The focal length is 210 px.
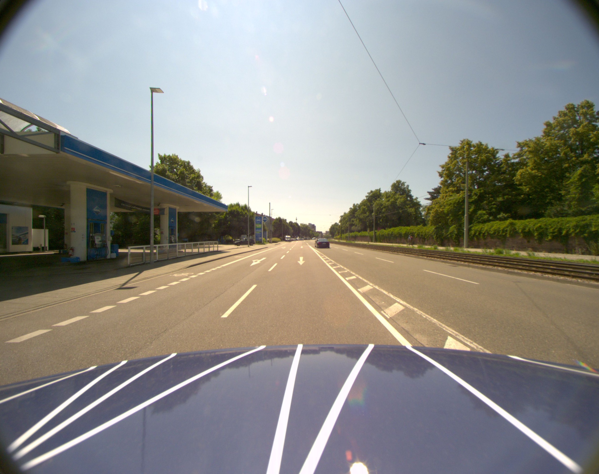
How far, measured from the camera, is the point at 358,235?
239 ft

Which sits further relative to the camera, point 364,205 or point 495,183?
point 364,205

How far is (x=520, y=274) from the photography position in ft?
29.7

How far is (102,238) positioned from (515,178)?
38445mm

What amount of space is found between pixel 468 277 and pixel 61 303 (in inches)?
550

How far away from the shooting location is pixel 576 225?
51.5 ft

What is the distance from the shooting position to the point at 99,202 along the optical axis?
43.3 feet

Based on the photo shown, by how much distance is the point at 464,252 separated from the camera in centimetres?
2014

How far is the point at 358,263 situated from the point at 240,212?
47590mm

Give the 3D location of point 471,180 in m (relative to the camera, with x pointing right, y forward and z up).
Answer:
(22.71, 27.95, 7.73)

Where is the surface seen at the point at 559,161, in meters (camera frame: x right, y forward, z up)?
(27.02, 21.92, 8.10)

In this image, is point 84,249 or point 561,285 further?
point 84,249

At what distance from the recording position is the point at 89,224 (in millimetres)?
12656

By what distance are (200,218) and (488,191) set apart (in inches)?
1688

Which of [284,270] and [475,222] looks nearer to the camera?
[284,270]

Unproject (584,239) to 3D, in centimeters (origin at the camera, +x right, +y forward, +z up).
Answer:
(2089, 1550, -3)

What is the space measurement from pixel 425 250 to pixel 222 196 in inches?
2258

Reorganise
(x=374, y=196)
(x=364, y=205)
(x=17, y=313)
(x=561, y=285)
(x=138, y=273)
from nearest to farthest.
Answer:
(x=17, y=313) → (x=561, y=285) → (x=138, y=273) → (x=374, y=196) → (x=364, y=205)

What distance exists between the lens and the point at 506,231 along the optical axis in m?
21.2

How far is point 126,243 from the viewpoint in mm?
39223

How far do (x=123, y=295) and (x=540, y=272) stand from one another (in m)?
17.6

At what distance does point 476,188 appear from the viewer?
2789 centimetres

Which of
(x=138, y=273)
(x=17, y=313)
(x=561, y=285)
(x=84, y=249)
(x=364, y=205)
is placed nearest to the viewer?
(x=17, y=313)
